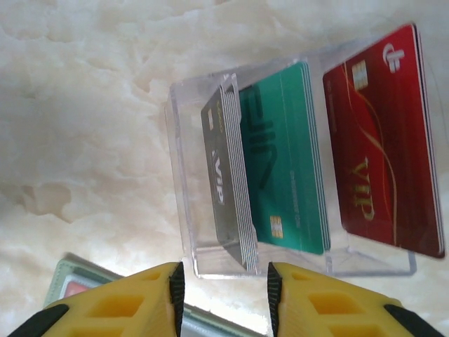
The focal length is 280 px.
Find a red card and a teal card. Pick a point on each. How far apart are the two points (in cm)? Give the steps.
Red card: pixel (379, 123), depth ≈ 11.6 cm
Teal card: pixel (278, 128), depth ≈ 13.5 cm
Difference in the image plane ≈ 4.0 cm
Depth difference = 13.5 - 11.6 = 1.9 cm
Total distance = sqrt(difference in the image plane^2 + depth difference^2) = sqrt(4.0^2 + 1.9^2) = 4.4 cm
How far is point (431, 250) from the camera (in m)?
0.102
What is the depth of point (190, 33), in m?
0.186
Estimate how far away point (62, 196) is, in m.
0.200
